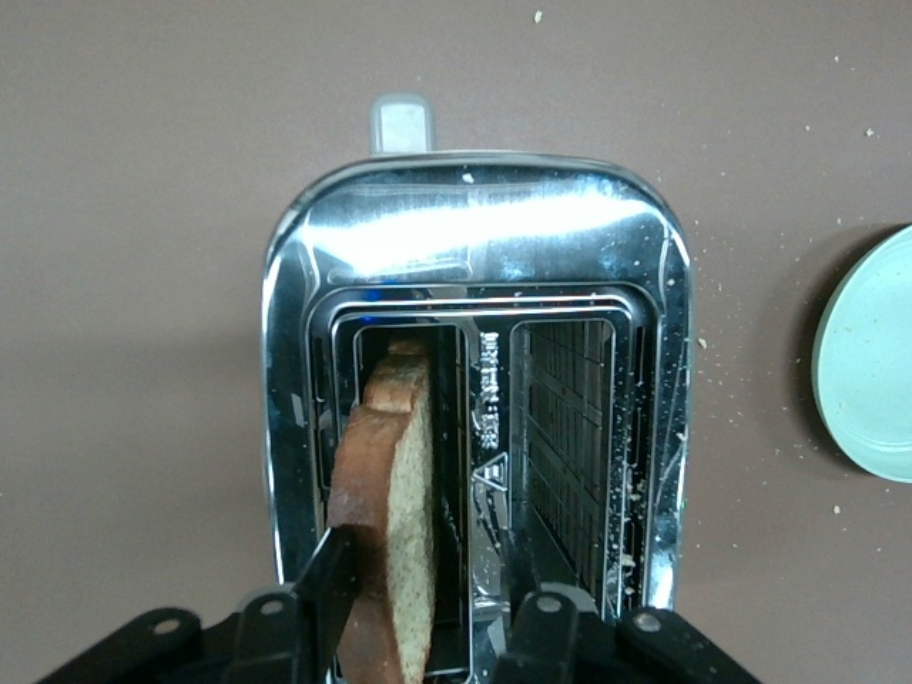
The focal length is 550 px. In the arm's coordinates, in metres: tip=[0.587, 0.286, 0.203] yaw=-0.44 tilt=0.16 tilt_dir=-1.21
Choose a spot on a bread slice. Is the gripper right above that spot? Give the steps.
Bread slice: at (388, 508)
Where the gripper would land: (423, 535)
Gap right in the picture ≈ -0.009 m
Gap up in the picture ≈ 0.022 m
Picture right, in the arm's axes = (cos(yaw), sin(yaw)) = (cos(-0.44), sin(-0.44)) = (0.905, -0.426)
Picture up, in the arm's axes = (-sin(yaw), cos(yaw)) = (0.426, 0.905)
Move = gap right · picture right + gap up · picture up = -0.009 · (0.905, -0.426) + 0.022 · (0.426, 0.905) = (0.001, 0.024) m
Goal = tip + move = (0.587, 0.286) + (0.001, 0.024) = (0.588, 0.310) m
Length of the move = √(0.001² + 0.024²) = 0.024 m
Lined up (within 0.02 m)? 0.024 ≥ 0.02, so no
